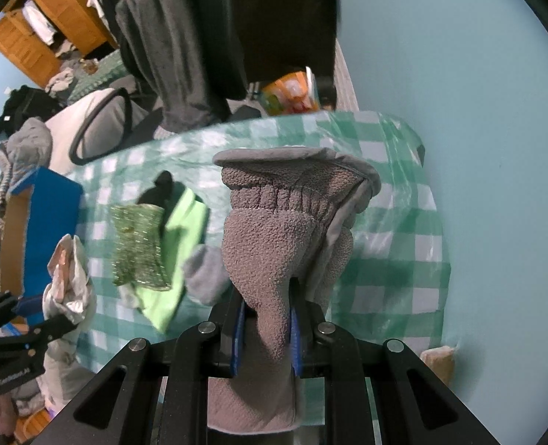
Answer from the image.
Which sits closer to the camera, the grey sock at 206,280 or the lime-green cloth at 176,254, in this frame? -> The grey sock
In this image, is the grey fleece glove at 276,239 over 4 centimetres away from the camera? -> Yes
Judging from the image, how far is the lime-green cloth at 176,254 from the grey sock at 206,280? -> About 6.8 centimetres
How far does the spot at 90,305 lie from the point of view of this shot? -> About 12.1 centimetres
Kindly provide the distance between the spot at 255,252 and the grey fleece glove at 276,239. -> About 1.1 centimetres
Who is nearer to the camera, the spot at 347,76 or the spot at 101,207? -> The spot at 101,207
